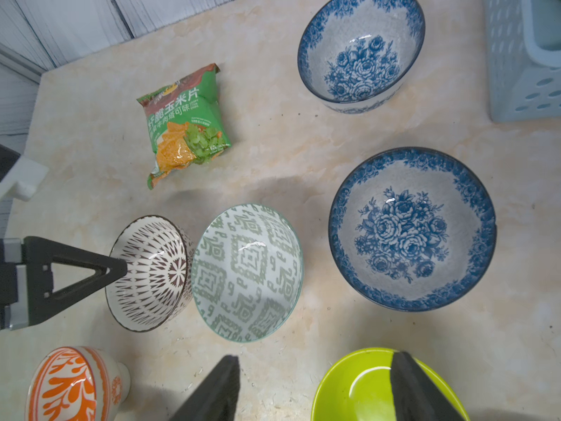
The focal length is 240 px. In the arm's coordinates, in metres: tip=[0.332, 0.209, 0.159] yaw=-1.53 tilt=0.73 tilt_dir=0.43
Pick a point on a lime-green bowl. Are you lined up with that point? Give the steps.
Lime-green bowl: pixel (360, 393)
Going straight down, the gripper lands at: (360, 306)
Gap right in the image ≈ -0.001 m
Gap up in the image ≈ -0.067 m
Image right, in the arm's axes = (cos(yaw), sin(yaw)) = (cos(-1.53), sin(-1.53)) = (0.041, -0.999)
Image up, in the arm's axes = (-sin(yaw), cos(yaw)) = (0.999, 0.041)
Move = gap right × image right + gap up × image up = -0.001 × (0.041, -0.999) + (-0.067) × (0.999, 0.041) = (-0.067, -0.002) m
New position = tip + move = (0.332, 0.209) + (-0.067, -0.002) = (0.265, 0.207) m
Distance to move = √((-0.067)² + (-0.002)²) = 0.067 m
Lined up (within 0.02 m)? 0.067 ≥ 0.02, so no
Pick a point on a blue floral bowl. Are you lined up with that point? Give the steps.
Blue floral bowl: pixel (411, 229)
Going straight down, the gripper lands at: (360, 306)
Gap right in the image ≈ 0.051 m
Gap up in the image ≈ 0.069 m
Image right, in the arm's axes = (cos(yaw), sin(yaw)) = (cos(-1.53), sin(-1.53)) = (0.041, -0.999)
Image up, in the arm's axes = (-sin(yaw), cos(yaw)) = (0.999, 0.041)
Move = gap right × image right + gap up × image up = 0.051 × (0.041, -0.999) + 0.069 × (0.999, 0.041) = (0.071, -0.048) m
New position = tip + move = (0.332, 0.209) + (0.071, -0.048) = (0.403, 0.161) m
Distance to move = √(0.071² + (-0.048)²) = 0.086 m
Lined up (within 0.02 m)? 0.086 ≥ 0.02, so no
